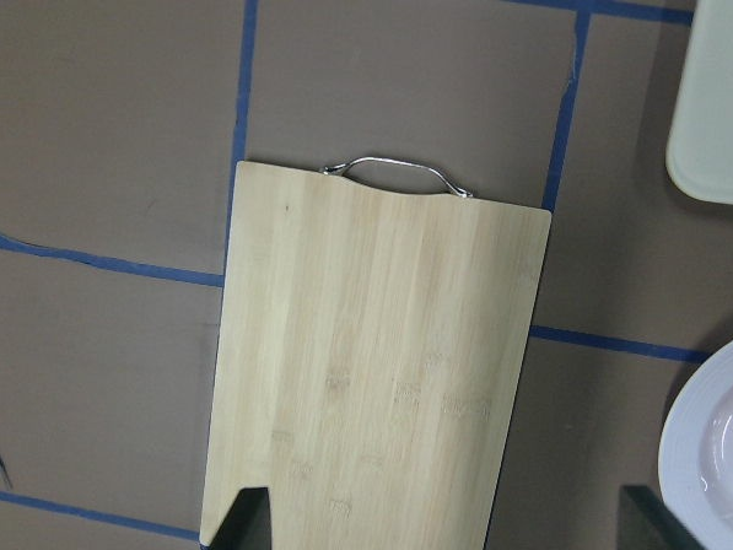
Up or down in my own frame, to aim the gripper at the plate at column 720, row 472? The gripper should go down.
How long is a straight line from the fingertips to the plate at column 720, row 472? It's 0.376 meters.
